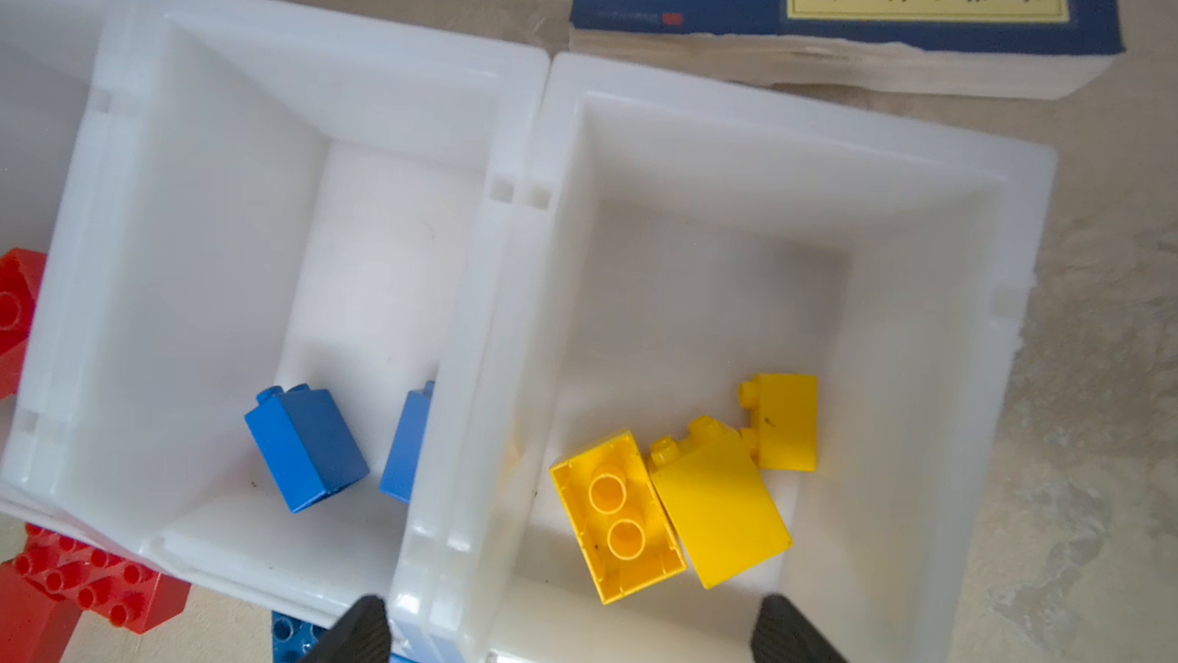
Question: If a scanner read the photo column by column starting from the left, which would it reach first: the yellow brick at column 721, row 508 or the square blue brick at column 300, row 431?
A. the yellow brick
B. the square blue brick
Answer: B. the square blue brick

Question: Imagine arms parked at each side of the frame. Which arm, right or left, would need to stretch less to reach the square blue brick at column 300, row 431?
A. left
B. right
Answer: A. left

